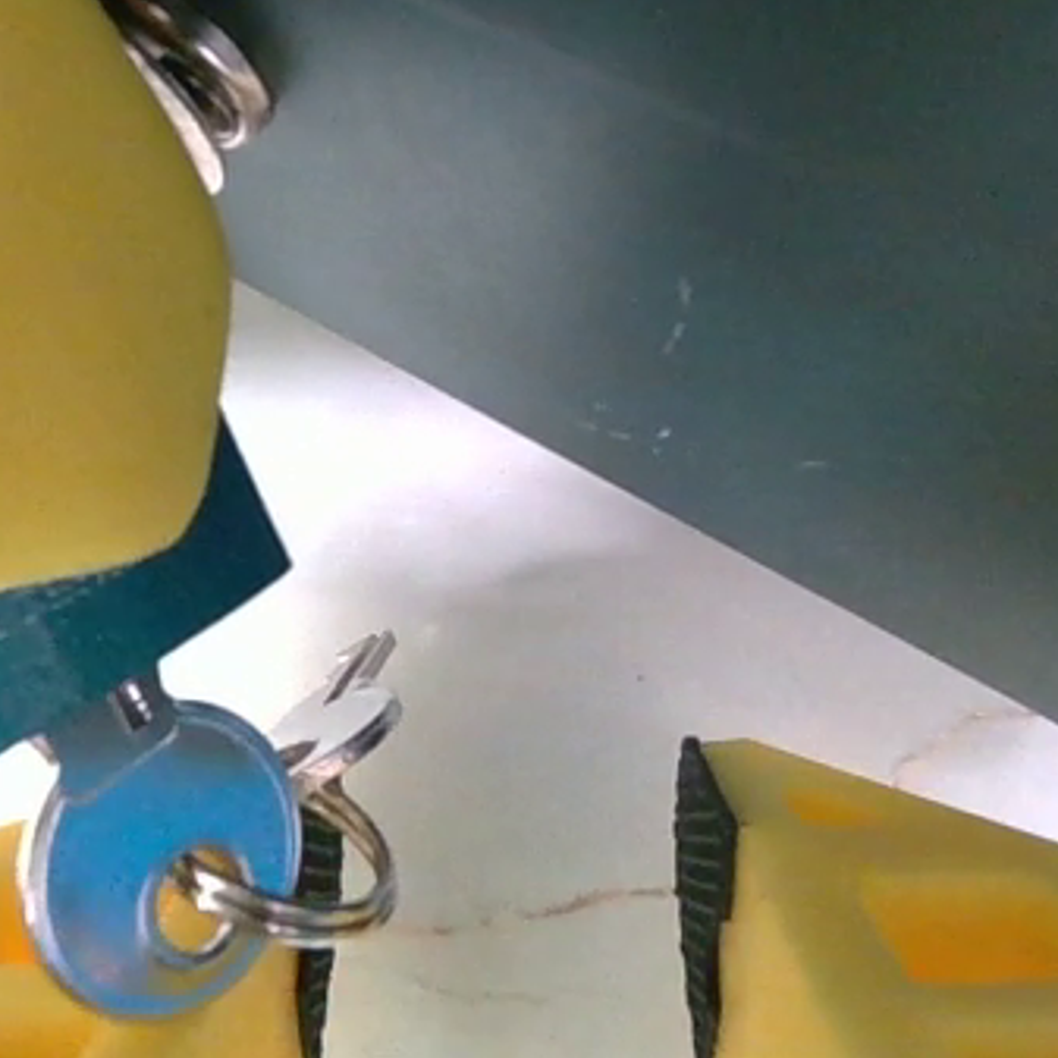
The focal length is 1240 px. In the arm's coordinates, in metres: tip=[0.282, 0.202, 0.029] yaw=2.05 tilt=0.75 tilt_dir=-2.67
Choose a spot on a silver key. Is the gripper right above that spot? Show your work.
Silver key: at (161, 783)
Going straight down, the gripper lands at: (508, 790)
Gap right in the picture ≈ -0.019 m
Gap up in the picture ≈ 0.003 m
Picture right, in the arm's axes = (cos(yaw), sin(yaw)) = (cos(2.05), sin(2.05)) = (-0.461, 0.887)
Picture up, in the arm's axes = (-sin(yaw), cos(yaw)) = (-0.887, -0.461)
Move = gap right × picture right + gap up × picture up = -0.019 × (-0.461, 0.887) + 0.003 × (-0.887, -0.461) = (0.006, -0.018) m
Target = tip + move = (0.282, 0.202) + (0.006, -0.018) = (0.288, 0.184) m
Distance to move = √(0.006² + (-0.018)²) = 0.019 m
Lined up (within 0.02 m)? 0.019 < 0.02, so yes
